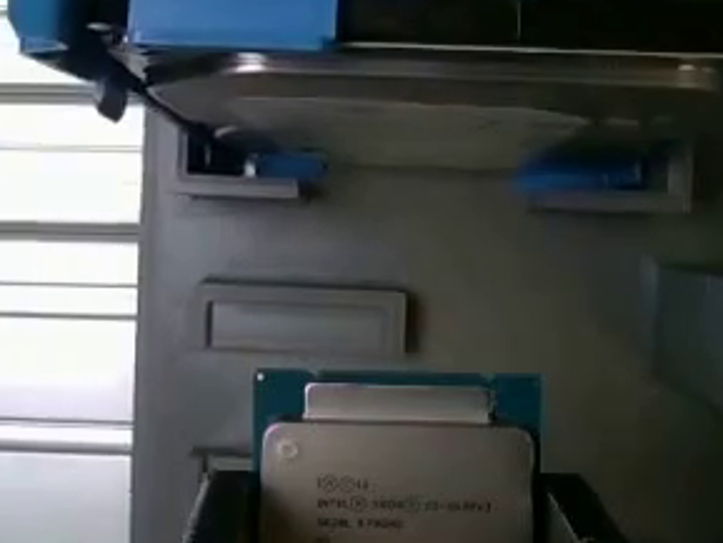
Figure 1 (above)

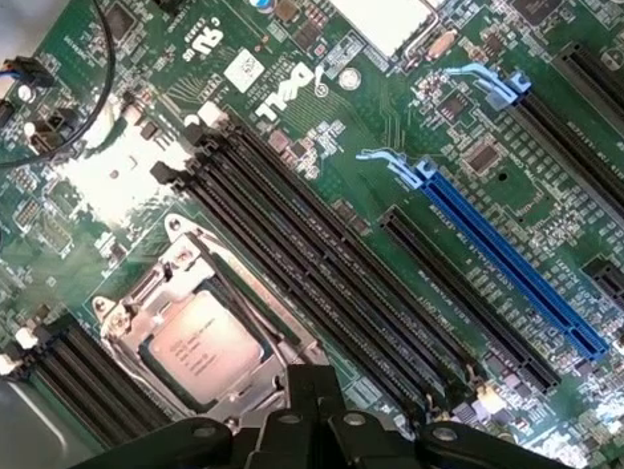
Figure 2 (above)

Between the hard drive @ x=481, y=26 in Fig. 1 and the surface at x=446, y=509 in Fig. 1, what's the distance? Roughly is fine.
Approximately 7 cm
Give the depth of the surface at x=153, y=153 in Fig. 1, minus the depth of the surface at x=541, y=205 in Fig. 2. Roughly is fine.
8 cm
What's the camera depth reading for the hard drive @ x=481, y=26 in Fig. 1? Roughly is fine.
Approximately 12 cm
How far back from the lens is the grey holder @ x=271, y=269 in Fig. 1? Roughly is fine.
Approximately 27 cm
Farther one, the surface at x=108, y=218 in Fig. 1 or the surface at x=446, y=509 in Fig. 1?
The surface at x=108, y=218 in Fig. 1
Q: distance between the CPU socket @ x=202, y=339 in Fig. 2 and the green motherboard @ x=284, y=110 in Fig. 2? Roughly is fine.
Approximately 10 cm
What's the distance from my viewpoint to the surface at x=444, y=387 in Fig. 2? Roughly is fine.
Approximately 21 cm
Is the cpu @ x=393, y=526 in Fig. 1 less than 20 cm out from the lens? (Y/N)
Y
